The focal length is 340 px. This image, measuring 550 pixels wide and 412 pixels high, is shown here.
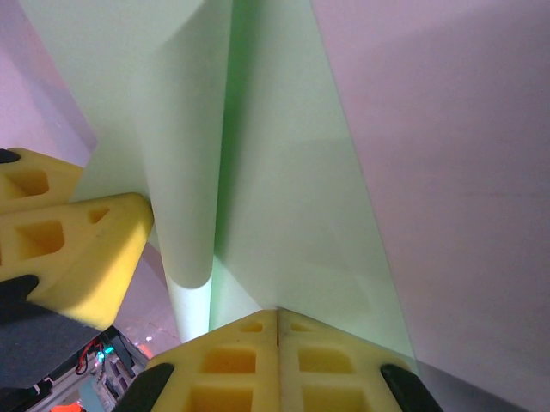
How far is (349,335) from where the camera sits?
0.075 m

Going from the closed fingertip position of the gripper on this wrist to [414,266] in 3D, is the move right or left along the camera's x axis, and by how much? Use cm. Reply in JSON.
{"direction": "right", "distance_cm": 2.2}

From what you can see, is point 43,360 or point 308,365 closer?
point 308,365

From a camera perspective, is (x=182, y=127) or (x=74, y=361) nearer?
(x=182, y=127)

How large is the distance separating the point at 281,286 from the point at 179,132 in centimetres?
4.5

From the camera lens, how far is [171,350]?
69 millimetres

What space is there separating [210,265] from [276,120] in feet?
0.181

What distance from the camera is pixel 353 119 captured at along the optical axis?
0.050 metres

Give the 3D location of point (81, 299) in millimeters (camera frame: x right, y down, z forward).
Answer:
(-49, 24, 85)

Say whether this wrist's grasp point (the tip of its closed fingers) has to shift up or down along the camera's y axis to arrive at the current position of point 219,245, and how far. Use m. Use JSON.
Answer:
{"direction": "up", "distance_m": 0.022}

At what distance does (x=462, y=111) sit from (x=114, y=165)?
8.5cm

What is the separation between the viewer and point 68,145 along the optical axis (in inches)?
6.21

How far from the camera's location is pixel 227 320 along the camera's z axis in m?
0.123

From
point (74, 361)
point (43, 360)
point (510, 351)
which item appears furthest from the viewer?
point (74, 361)

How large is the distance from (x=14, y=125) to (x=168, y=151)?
200mm

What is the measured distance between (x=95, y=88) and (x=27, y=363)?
8.3 centimetres

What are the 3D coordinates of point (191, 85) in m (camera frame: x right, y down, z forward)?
(-0.015, -0.022, 0.061)

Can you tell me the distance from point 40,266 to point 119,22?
2.45 inches

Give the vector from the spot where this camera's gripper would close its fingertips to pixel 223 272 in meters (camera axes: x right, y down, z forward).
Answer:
(-0.017, -0.013, 0.011)

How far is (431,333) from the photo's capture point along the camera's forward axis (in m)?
0.059

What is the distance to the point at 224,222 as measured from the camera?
90 millimetres

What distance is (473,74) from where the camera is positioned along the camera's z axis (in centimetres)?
3.8

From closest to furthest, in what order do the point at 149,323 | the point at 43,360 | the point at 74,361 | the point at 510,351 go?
the point at 510,351, the point at 43,360, the point at 149,323, the point at 74,361

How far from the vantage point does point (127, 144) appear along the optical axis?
0.092m

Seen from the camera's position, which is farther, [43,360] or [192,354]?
[43,360]

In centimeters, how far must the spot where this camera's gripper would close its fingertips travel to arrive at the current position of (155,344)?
18.6

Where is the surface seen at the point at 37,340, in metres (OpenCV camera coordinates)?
(-0.062, 0.035, 0.088)
